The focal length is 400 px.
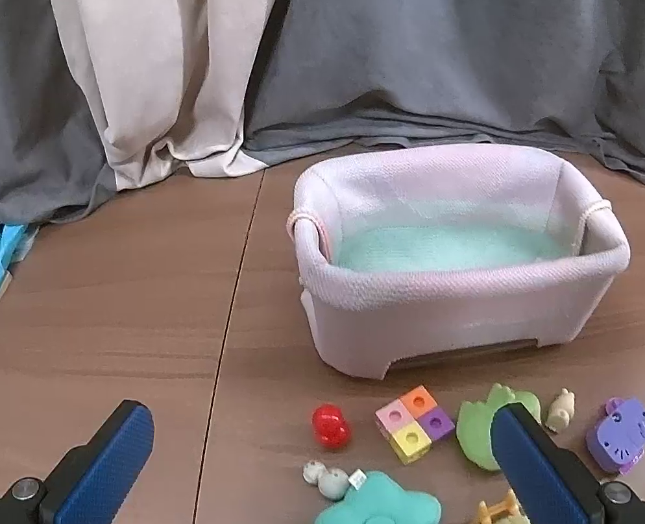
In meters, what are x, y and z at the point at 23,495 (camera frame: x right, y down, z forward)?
(-0.063, 0.048, 0.055)

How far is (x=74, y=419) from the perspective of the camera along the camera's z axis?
0.931 feet

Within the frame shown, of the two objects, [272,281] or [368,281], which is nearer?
[368,281]

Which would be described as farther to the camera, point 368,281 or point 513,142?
point 513,142

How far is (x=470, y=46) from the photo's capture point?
1.533ft

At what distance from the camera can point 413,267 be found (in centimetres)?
34.5

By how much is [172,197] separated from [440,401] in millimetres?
433

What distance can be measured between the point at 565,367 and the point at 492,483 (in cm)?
12.1

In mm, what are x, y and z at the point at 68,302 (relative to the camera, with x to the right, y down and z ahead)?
(-293, 42, 393)

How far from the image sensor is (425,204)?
1.064 feet

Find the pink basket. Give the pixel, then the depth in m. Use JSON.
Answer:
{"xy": [455, 293], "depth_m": 0.210}

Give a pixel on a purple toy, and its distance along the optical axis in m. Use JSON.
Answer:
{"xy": [619, 433], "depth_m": 0.203}

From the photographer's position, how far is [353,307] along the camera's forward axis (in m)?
0.22

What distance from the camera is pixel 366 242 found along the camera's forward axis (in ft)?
1.10

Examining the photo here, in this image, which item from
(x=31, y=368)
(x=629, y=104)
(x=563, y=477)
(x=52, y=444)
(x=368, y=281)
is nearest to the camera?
(x=563, y=477)

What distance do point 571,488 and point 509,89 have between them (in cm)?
56.4

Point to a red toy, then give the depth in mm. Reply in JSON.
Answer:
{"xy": [331, 426], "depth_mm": 241}

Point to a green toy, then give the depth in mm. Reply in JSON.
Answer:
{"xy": [479, 426], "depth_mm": 229}

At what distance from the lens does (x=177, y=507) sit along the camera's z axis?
0.23m

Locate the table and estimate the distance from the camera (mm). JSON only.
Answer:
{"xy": [113, 320], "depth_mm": 366}

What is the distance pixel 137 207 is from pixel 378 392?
1.377 ft

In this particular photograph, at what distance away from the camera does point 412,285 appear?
0.21 m
